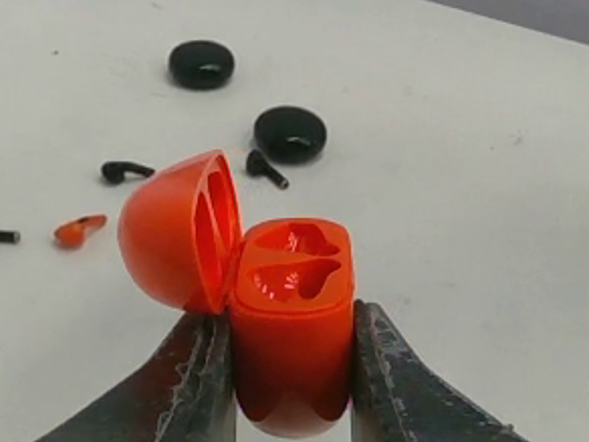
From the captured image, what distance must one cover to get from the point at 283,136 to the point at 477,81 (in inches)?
8.02

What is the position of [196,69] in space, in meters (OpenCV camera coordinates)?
(-0.071, -0.110, 0.579)

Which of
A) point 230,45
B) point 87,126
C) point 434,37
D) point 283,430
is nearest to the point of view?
point 283,430

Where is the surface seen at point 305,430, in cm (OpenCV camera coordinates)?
(0.2, 3.6, 13.5)

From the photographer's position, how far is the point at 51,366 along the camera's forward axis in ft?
1.223

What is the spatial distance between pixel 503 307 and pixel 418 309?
0.048m

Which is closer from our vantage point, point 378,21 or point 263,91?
point 263,91

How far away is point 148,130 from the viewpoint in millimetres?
537

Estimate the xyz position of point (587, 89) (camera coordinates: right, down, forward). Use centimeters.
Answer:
(24.0, -10.7, 64.6)

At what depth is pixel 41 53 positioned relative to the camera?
0.608 m

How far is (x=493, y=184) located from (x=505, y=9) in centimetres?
31.8

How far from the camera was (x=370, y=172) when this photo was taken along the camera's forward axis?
52.3 centimetres

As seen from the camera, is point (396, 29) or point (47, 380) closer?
point (47, 380)

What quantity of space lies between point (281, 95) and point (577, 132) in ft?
0.734

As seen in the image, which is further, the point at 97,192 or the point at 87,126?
the point at 87,126

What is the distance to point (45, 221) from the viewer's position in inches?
17.90

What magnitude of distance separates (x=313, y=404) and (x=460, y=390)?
10.72 inches

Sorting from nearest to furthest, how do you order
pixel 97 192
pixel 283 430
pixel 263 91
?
pixel 283 430
pixel 97 192
pixel 263 91

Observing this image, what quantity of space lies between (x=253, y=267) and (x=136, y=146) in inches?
15.91

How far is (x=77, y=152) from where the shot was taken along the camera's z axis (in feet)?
1.672

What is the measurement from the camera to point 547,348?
16.30 inches

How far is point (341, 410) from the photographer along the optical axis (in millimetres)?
135

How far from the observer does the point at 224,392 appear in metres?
0.114
